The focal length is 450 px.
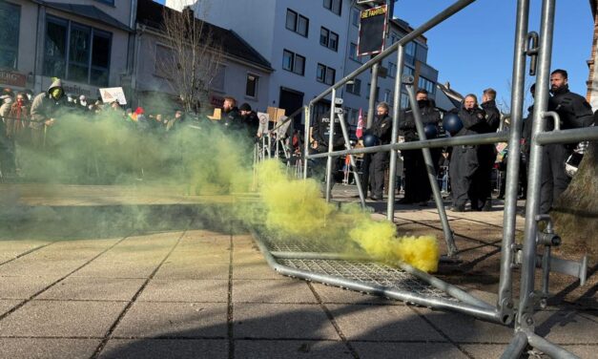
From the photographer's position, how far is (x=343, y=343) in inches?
77.2

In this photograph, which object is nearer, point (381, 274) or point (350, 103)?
point (381, 274)

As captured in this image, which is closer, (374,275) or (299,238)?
(374,275)

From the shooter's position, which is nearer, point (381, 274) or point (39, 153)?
point (381, 274)

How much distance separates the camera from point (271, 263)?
319cm

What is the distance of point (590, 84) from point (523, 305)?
7.61m

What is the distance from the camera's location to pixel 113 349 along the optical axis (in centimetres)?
181

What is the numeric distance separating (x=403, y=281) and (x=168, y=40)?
73.3 feet

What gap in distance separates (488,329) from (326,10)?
3454 centimetres

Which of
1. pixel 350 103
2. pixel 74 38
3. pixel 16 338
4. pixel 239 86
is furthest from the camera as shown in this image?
pixel 350 103

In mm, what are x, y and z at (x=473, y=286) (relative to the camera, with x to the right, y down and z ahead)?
(1111, 683, 2887)

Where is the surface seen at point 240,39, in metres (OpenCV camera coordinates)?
(-4.07, -9.78, 31.73)

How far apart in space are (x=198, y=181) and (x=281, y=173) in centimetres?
214

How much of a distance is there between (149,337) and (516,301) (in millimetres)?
1953

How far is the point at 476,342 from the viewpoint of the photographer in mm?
2012

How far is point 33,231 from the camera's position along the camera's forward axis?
4.23 meters

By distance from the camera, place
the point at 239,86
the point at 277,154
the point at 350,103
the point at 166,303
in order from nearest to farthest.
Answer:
the point at 166,303 → the point at 277,154 → the point at 239,86 → the point at 350,103

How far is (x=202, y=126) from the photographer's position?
8070 mm

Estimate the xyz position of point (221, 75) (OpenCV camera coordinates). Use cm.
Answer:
(-448, -599, 2627)

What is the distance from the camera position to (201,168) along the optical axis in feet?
25.3

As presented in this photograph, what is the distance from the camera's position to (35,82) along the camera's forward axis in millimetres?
17578

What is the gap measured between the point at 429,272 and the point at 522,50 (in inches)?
66.8

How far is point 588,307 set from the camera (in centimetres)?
256
